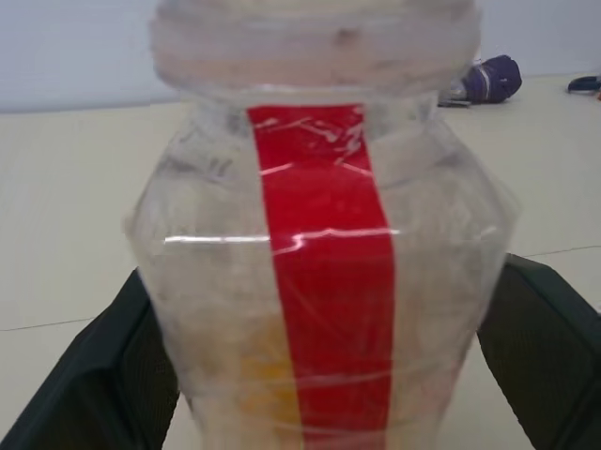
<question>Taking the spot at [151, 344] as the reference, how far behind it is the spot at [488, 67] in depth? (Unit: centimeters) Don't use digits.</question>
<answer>forty centimetres</answer>
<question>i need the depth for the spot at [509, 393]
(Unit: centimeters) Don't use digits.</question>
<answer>eight centimetres</answer>
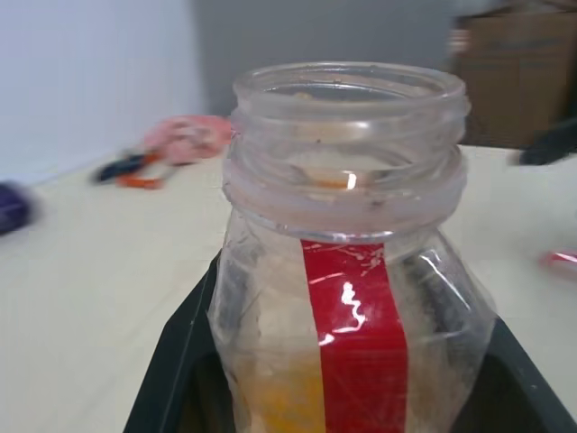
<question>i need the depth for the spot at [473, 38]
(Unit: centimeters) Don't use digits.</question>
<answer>eighty-eight centimetres</answer>
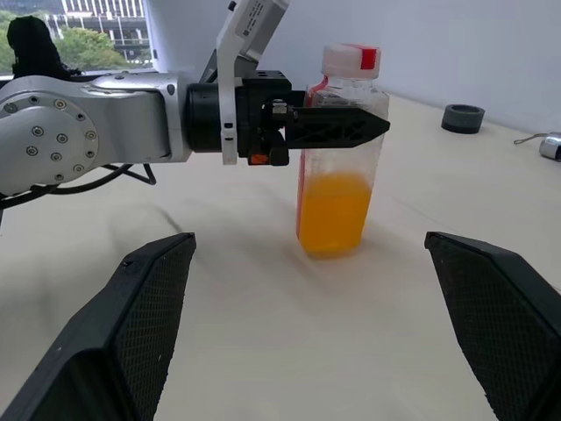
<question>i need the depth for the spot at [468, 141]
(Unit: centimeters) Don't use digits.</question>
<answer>fifty-six centimetres</answer>
